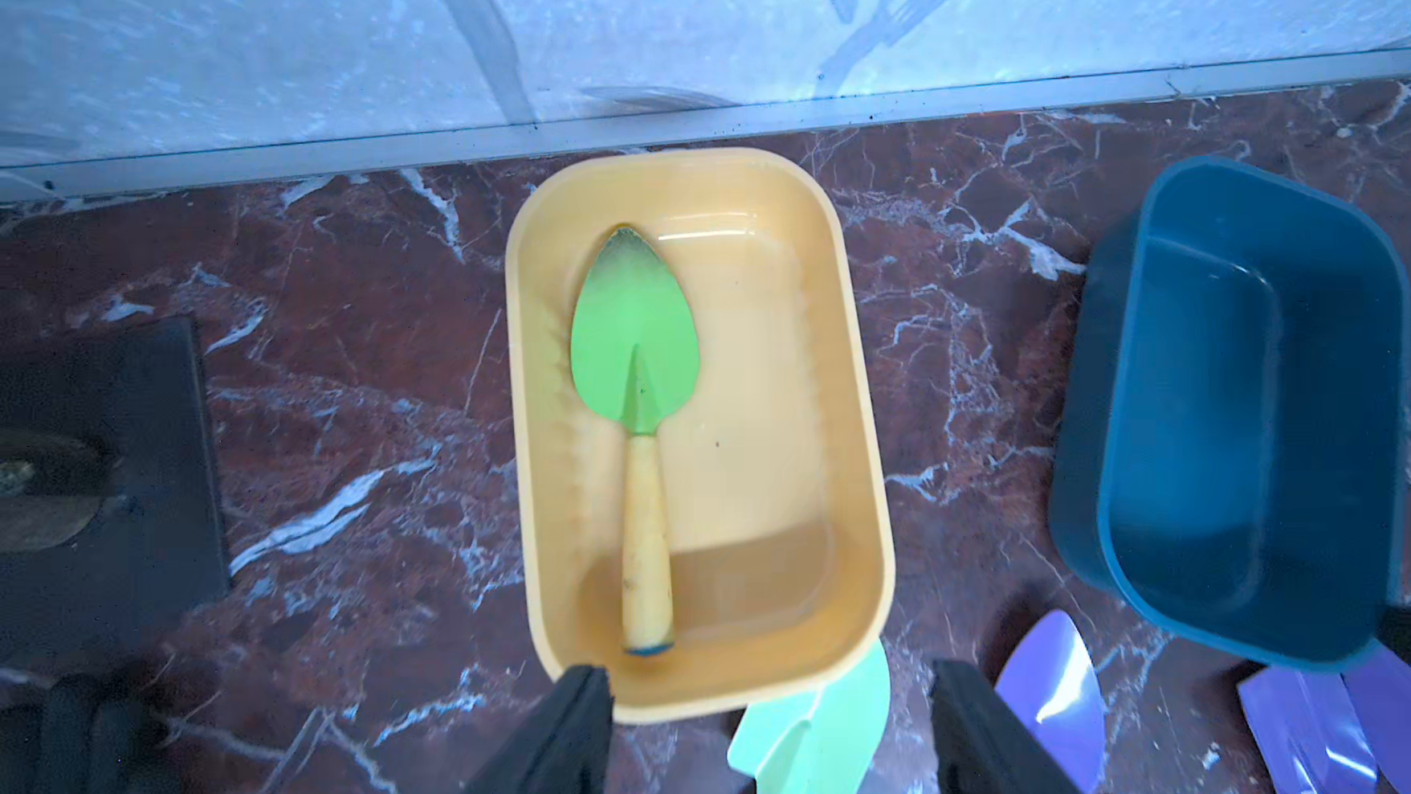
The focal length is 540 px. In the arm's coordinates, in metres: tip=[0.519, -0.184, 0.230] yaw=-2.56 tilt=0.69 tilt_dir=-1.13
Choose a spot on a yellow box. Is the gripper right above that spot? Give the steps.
Yellow box: pixel (752, 449)
Spot straight below the gripper: (726, 566)
Offset right in the picture: about 0.015 m
Offset up in the picture: about 0.061 m
Picture right, in the arm's axes = (cos(yaw), sin(yaw)) = (cos(-2.56), sin(-2.56)) = (-0.836, -0.549)
Picture up, in the arm's axes = (-sin(yaw), cos(yaw)) = (0.549, -0.836)
Move = offset right * picture right + offset up * picture up = 0.015 * (-0.836, -0.549) + 0.061 * (0.549, -0.836) = (0.021, -0.059) m
Goal = tip + move = (0.519, -0.184) + (0.021, -0.059) = (0.540, -0.243) m
Length of the move = sqrt(0.021^2 + (-0.059)^2) = 0.063 m
Lined up (within 0.02 m)? 0.063 >= 0.02, so no
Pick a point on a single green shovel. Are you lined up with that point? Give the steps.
Single green shovel: pixel (640, 357)
Spot straight below the gripper: (726, 566)
Offset right in the picture: about -0.050 m
Offset up in the picture: about 0.108 m
Picture right, in the arm's axes = (cos(yaw), sin(yaw)) = (cos(-2.56), sin(-2.56)) = (-0.836, -0.549)
Picture up, in the arm's axes = (-sin(yaw), cos(yaw)) = (0.549, -0.836)
Move = offset right * picture right + offset up * picture up = -0.050 * (-0.836, -0.549) + 0.108 * (0.549, -0.836) = (0.101, -0.063) m
Goal = tip + move = (0.519, -0.184) + (0.101, -0.063) = (0.620, -0.247) m
Length of the move = sqrt(0.101^2 + (-0.063)^2) = 0.119 m
Lined up (within 0.02 m)? 0.119 >= 0.02, so no
